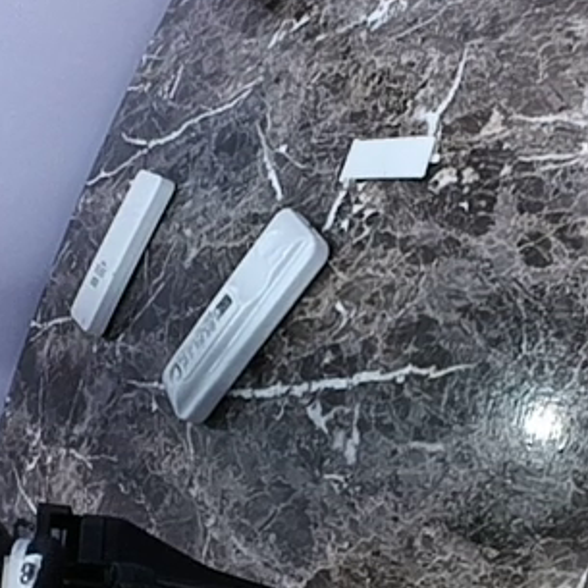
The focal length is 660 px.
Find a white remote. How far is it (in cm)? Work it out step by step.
Pixel: (288, 255)
Endpoints: (173, 405), (309, 227)
Size in pixels = √((309 - 173)² + (405 - 227)²) = 224 px
Actual size ≈ 12.8 cm
Distance = focal length × actual size / size in pixels = 660 × 12.8 / 224 = 37.7 cm
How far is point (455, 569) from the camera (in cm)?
24.2
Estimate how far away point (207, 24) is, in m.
0.593
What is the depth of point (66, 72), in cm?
67.6
